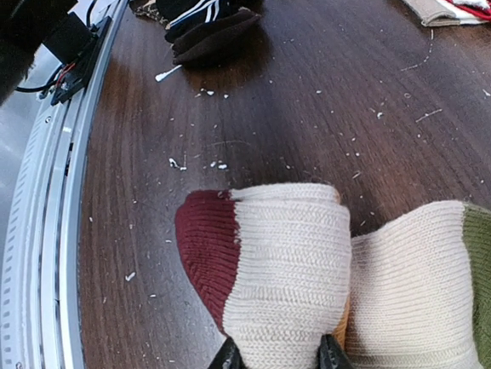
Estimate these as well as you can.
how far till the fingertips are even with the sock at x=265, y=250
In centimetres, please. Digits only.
1.1
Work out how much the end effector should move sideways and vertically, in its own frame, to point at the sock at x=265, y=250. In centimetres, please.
0.5 left / 3.7 up
